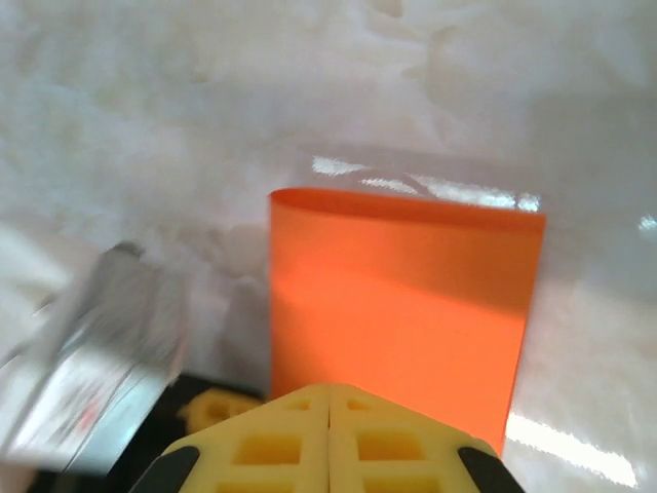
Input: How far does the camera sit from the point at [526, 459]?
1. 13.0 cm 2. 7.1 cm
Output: 1
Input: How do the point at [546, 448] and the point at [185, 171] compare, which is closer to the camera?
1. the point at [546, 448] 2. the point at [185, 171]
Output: 1
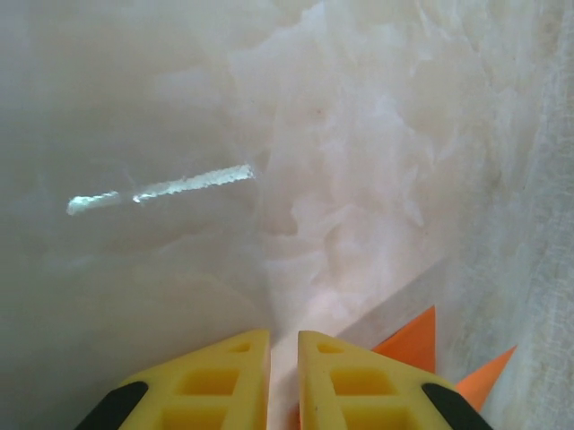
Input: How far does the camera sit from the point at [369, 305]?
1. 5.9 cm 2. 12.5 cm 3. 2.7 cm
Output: 2
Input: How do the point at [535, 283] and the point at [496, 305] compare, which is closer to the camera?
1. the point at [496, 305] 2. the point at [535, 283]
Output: 1
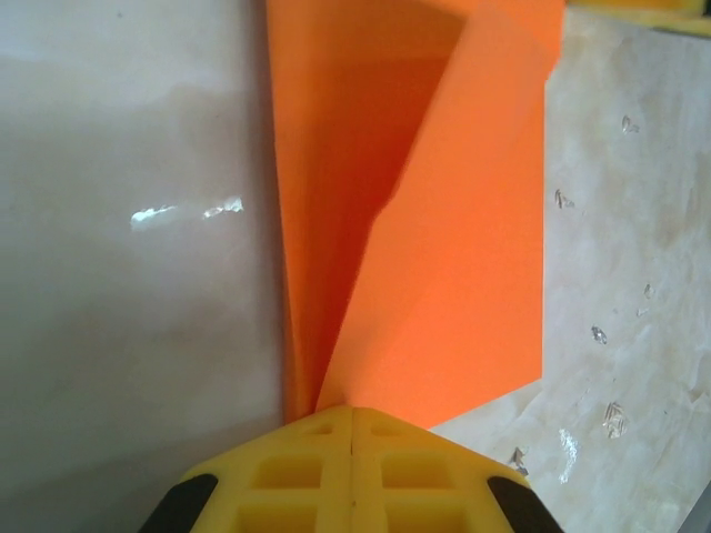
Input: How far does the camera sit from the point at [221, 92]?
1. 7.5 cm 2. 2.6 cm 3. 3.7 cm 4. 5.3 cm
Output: 1
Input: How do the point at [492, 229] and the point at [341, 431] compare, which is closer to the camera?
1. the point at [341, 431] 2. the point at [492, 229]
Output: 1
